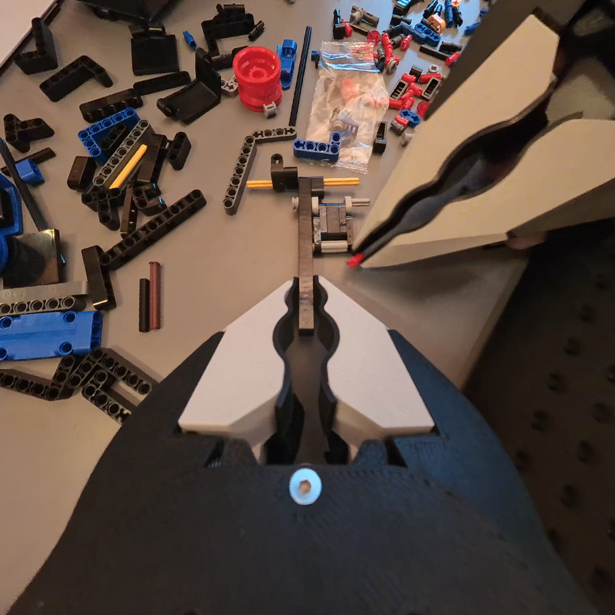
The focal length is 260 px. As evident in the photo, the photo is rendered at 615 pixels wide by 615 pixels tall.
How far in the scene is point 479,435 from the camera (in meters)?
0.062

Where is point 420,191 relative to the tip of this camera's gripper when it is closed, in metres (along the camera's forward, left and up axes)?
(-0.036, -0.051, 0.037)

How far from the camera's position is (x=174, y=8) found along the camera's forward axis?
0.666 feet

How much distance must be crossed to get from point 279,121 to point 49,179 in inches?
6.11

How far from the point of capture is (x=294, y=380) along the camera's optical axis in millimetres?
144

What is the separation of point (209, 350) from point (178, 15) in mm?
277

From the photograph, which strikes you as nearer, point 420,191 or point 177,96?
point 420,191

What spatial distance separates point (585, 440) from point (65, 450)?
10.04 inches

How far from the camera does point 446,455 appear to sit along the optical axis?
0.058 metres

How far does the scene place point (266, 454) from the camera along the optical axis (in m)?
0.133

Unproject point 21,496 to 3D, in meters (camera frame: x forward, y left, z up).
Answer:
(0.126, 0.139, -0.092)

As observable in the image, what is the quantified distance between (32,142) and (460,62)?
253 millimetres

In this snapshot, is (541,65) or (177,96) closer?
(541,65)

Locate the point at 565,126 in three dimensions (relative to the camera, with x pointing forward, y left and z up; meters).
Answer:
(0.089, -0.089, 0.062)

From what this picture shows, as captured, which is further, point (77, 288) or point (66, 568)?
point (77, 288)

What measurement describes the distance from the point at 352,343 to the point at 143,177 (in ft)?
0.546

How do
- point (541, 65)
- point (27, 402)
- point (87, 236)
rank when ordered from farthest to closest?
point (87, 236) > point (27, 402) > point (541, 65)

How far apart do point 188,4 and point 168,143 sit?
0.138 metres

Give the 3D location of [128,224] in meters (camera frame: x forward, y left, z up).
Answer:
(0.154, 0.107, 0.050)

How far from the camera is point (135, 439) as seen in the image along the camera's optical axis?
0.061 m

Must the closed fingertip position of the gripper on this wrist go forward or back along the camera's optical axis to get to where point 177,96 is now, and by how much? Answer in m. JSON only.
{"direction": "forward", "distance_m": 0.029}

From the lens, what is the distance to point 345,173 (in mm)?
176

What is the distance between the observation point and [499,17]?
93mm

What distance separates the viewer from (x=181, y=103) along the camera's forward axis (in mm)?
179

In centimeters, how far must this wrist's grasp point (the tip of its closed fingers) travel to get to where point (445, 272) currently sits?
8.7

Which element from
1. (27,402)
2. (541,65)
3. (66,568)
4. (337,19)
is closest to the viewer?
(66,568)

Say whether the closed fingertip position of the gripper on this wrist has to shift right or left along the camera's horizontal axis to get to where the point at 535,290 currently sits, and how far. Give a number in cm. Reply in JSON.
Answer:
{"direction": "right", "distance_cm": 13.1}
